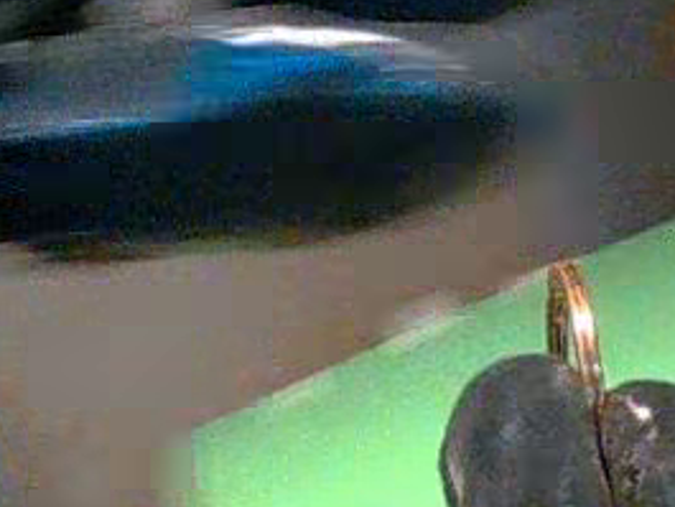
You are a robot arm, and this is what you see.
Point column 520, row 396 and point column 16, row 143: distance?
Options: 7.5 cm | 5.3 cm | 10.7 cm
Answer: 7.5 cm
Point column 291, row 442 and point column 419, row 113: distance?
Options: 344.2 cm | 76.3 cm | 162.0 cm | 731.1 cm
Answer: 76.3 cm
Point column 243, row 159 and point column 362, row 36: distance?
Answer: 2.1 cm
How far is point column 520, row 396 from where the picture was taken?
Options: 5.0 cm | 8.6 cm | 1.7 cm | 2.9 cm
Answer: 8.6 cm
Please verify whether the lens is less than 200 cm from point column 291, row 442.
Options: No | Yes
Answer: Yes
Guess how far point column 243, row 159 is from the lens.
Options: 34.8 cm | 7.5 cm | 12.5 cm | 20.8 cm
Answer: 12.5 cm
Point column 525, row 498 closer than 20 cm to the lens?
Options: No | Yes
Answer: Yes
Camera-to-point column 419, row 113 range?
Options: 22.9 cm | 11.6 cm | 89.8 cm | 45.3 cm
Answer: 11.6 cm
